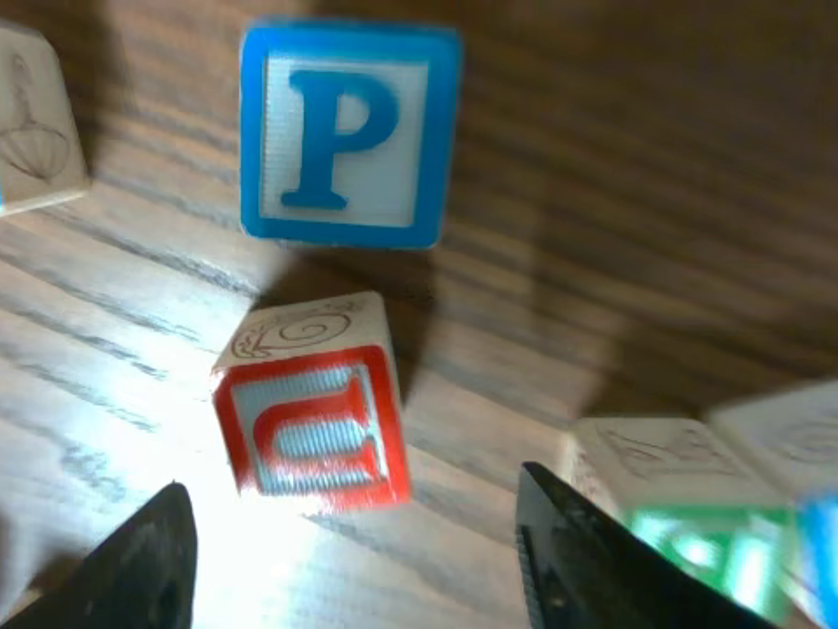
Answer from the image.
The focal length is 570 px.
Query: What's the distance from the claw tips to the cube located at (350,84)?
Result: 0.068 m
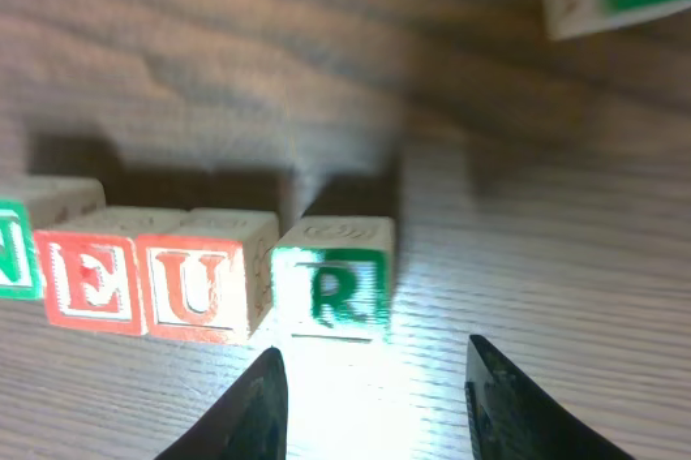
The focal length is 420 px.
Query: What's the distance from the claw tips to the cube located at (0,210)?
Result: 0.107 m
